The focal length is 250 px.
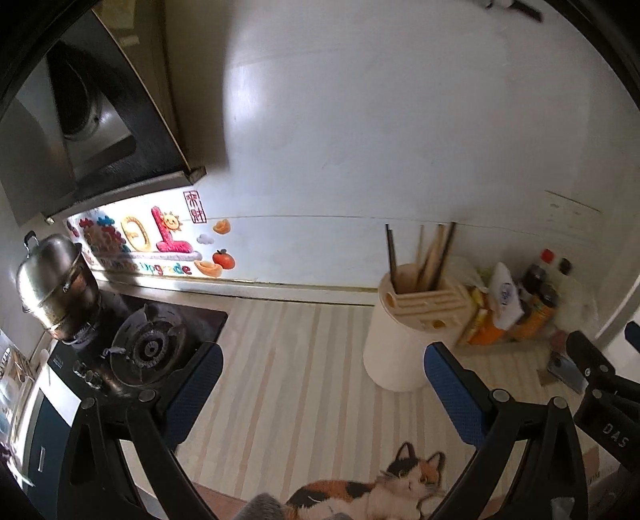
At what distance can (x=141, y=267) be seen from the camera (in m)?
0.583

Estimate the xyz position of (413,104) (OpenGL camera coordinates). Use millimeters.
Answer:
(128, 237, -270)

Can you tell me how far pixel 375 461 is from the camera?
0.308 m

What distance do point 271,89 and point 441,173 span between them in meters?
0.288

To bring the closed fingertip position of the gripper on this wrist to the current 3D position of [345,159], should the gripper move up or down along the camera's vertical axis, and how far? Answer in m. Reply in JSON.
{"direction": "up", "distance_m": 0.207}

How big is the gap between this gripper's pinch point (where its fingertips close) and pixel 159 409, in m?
0.091

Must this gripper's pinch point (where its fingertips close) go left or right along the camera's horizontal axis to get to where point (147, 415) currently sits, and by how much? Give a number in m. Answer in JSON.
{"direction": "left", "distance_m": 0.055}

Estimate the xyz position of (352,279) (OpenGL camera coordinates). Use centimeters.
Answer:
(6.2, -1.5, -51.5)

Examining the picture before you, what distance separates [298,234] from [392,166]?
0.687 feet

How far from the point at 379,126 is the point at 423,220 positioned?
180 mm

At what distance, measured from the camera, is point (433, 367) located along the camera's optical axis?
0.325 feet

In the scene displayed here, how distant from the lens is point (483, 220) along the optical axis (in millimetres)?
378

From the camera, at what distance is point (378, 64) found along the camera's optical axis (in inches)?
9.36

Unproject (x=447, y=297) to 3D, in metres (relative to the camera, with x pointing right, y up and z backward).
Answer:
(0.193, -0.040, -0.343)

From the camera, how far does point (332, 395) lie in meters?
0.401

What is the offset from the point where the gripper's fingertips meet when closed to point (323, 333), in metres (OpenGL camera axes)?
(0.000, -0.093, -0.372)

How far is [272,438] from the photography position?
0.340 m

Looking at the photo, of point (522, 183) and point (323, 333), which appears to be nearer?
point (522, 183)

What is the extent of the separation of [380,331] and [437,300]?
0.331 feet

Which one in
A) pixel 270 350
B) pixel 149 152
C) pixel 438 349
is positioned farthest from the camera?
pixel 270 350

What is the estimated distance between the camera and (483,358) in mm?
467

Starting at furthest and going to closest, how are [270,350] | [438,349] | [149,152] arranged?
[270,350] → [149,152] → [438,349]

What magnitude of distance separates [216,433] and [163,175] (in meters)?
0.451

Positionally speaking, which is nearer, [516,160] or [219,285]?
[516,160]

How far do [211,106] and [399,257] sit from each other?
433mm

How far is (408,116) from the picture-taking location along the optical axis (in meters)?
0.284

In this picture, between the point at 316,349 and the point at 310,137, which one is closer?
the point at 310,137
